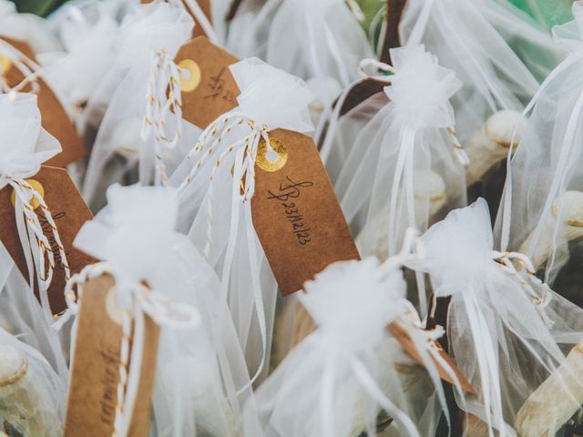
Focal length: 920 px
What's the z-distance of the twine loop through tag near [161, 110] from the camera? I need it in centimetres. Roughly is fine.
46
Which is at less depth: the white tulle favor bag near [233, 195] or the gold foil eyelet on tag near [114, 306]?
gold foil eyelet on tag
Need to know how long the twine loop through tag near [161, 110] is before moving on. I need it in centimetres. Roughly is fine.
7
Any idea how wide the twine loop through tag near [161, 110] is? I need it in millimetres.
18
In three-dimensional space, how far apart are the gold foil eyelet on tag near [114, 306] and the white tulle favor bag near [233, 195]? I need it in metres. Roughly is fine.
0.09
